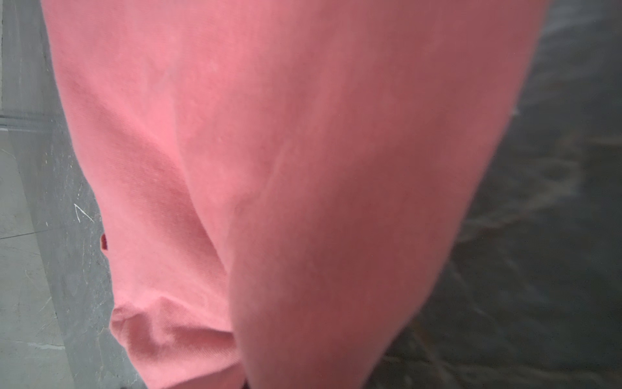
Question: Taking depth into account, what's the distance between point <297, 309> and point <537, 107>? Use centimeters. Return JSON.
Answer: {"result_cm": 8.6}

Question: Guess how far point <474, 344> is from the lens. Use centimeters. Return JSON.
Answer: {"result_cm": 6.7}

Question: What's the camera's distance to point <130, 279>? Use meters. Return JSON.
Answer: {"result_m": 0.128}

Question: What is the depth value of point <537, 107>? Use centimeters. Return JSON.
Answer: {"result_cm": 5.4}

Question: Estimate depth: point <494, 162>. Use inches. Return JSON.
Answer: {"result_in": 2.4}

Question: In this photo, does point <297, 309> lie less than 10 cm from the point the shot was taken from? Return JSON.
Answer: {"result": true}

